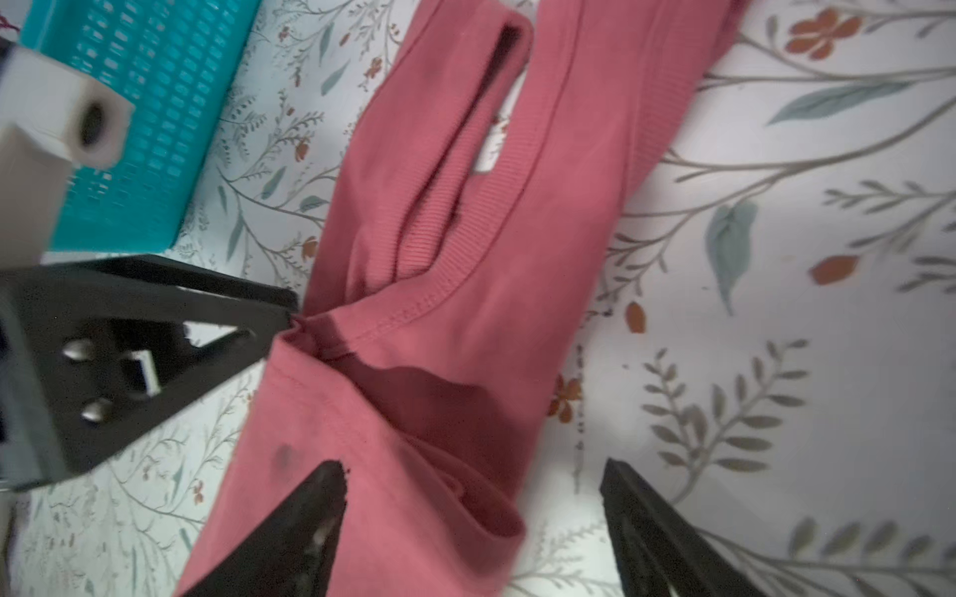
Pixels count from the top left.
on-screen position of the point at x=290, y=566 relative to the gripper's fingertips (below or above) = below
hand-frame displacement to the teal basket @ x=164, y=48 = left: 24 centimeters, then up: 13 centimeters, then forward: 26 centimeters
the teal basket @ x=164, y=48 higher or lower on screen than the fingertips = higher
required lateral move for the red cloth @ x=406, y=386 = left
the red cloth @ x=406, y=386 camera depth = 14 centimeters
